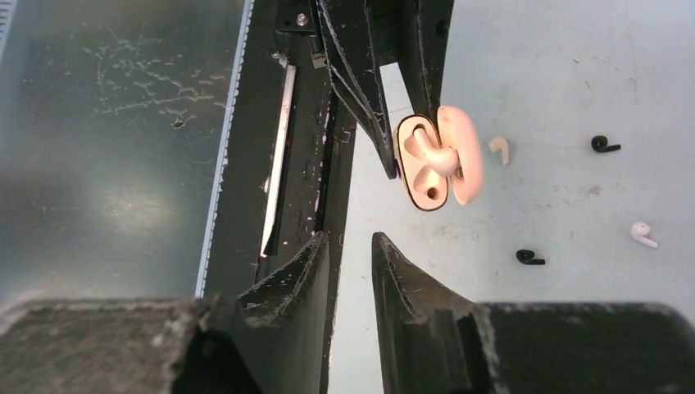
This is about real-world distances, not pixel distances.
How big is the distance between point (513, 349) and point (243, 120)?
44.0 centimetres

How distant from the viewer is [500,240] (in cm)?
38.0

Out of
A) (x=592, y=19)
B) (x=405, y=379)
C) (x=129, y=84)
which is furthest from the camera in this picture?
(x=129, y=84)

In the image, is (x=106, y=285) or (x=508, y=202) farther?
(x=106, y=285)

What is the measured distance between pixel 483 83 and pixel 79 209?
1.687ft

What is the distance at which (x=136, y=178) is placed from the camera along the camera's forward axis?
432mm

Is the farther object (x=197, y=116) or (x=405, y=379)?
(x=197, y=116)

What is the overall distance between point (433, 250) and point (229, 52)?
13.86 inches

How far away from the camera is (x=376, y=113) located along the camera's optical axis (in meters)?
0.20

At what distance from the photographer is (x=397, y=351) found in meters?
0.08

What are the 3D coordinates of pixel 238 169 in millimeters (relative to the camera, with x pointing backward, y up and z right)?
(-422, 33, -134)

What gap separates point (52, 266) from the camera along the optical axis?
42.4cm

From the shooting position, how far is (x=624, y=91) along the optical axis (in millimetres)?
394

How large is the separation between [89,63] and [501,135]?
0.54 metres

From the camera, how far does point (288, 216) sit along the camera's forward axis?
1.336ft

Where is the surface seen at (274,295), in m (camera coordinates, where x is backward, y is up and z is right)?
(-0.083, -0.023, -0.018)

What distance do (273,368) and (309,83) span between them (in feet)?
1.36

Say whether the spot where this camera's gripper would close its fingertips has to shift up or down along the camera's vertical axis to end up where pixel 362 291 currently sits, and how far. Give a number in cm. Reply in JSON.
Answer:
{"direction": "down", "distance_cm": 8.5}

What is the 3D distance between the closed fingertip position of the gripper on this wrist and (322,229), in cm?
26.0

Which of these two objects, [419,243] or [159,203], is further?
[159,203]

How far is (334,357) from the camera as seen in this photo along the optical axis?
37.8 centimetres

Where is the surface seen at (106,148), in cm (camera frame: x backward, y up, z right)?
(-44.3, 6.2, -31.0)

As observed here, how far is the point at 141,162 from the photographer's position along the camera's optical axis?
1.426ft

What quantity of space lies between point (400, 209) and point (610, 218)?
223mm

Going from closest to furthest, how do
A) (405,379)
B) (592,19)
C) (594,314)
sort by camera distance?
(594,314), (405,379), (592,19)

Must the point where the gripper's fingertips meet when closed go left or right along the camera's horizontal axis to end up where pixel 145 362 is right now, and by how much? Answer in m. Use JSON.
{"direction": "left", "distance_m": 0.017}

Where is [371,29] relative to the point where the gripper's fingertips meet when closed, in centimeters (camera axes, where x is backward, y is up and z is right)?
(-2.3, 10.0, 1.1)
